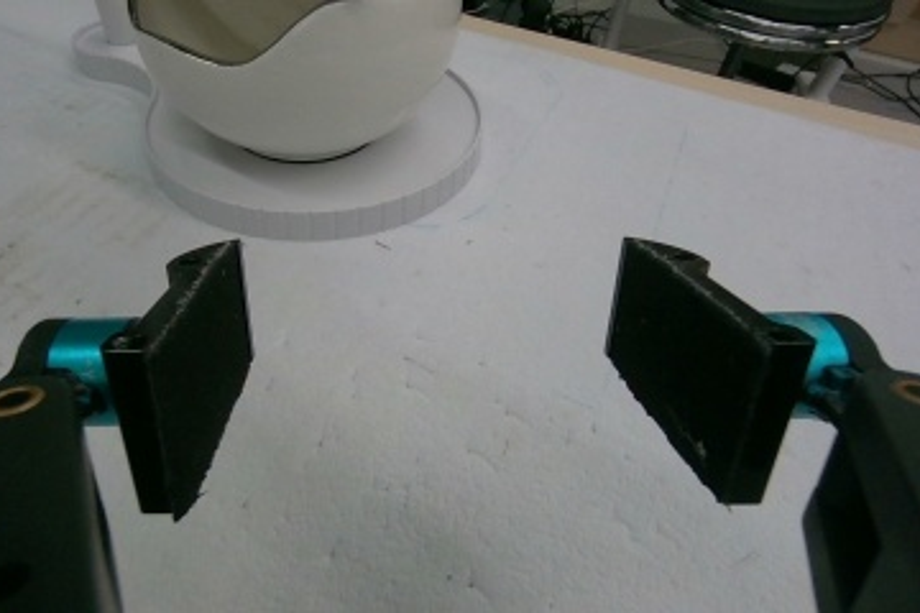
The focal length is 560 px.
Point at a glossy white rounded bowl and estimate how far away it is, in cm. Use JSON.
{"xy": [300, 103], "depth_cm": 20.0}
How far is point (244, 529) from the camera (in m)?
0.15
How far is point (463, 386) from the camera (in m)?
0.19
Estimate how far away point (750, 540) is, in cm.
15.6
